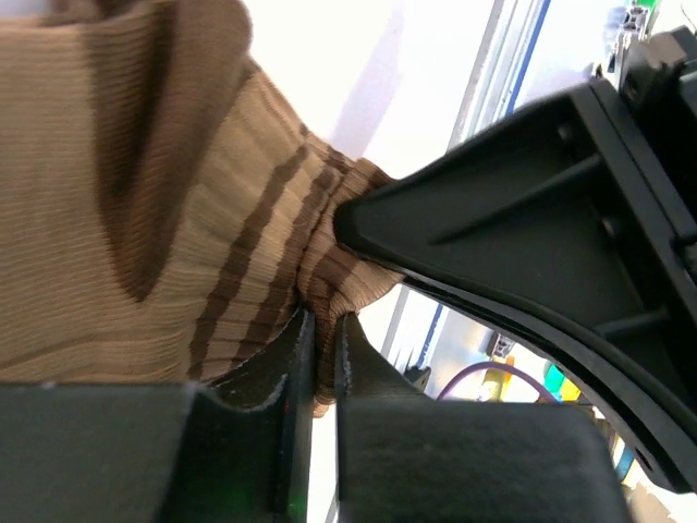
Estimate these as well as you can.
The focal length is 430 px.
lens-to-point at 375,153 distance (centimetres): 16.9
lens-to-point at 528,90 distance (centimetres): 31.3
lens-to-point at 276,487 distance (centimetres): 7.3
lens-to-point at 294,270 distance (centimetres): 13.7
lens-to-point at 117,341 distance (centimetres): 9.6
